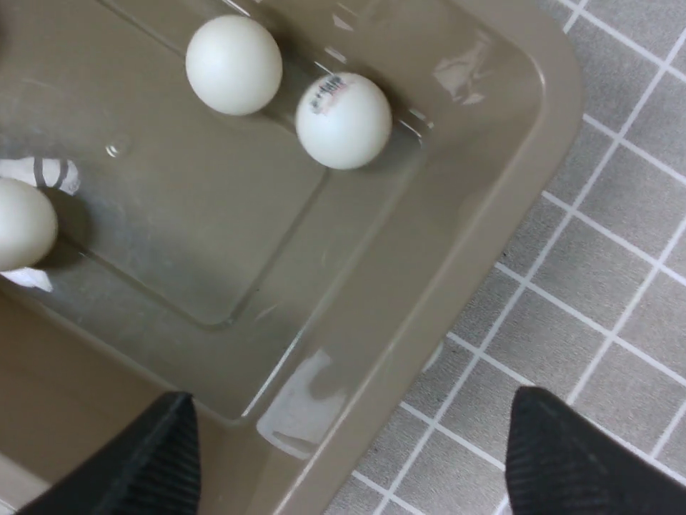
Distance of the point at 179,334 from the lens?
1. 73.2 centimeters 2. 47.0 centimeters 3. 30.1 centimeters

3. 30.1 centimeters

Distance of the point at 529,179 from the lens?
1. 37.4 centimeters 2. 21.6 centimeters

2. 21.6 centimeters

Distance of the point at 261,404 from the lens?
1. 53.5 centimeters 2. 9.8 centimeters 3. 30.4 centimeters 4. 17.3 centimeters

3. 30.4 centimeters

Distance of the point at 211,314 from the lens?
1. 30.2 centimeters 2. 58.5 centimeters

1. 30.2 centimeters

